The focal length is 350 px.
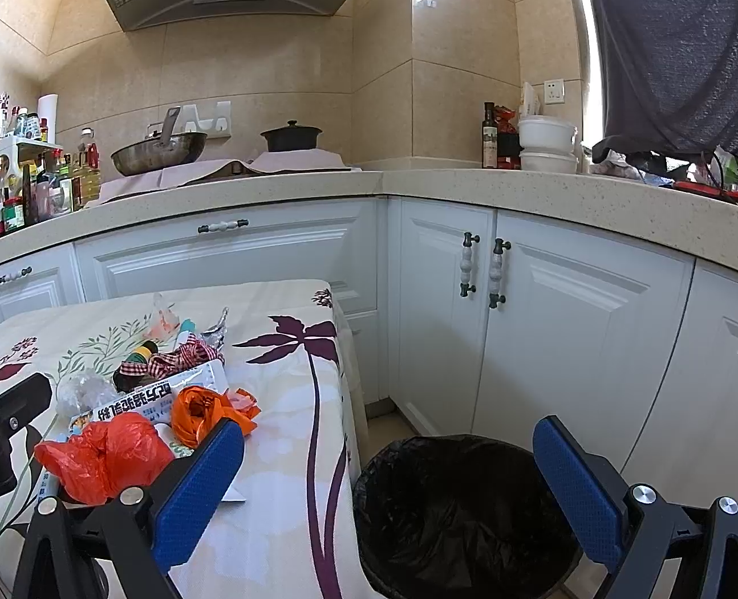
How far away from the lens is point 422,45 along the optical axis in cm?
84.7

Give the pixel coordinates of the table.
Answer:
[286, 502]

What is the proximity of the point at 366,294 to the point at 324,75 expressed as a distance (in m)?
0.952

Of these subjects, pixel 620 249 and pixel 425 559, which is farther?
pixel 425 559

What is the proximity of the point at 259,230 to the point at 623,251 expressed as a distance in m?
0.725

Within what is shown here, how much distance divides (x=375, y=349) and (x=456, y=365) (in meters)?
0.349

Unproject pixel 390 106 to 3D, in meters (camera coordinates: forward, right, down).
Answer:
(1.013, 0.061, -0.625)

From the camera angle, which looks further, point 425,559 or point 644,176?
point 644,176

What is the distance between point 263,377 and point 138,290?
62.7 centimetres

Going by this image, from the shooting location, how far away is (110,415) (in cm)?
18.2

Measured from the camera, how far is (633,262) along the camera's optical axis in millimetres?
329

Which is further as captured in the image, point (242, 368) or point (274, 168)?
point (274, 168)

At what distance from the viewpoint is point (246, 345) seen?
0.344 m

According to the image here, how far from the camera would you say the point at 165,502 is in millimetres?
66

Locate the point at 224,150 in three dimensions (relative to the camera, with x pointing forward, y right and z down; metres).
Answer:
(1.164, -0.544, -0.564)

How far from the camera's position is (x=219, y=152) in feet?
3.801

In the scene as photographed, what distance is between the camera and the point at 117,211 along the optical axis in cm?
62.1

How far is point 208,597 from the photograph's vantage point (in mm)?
102
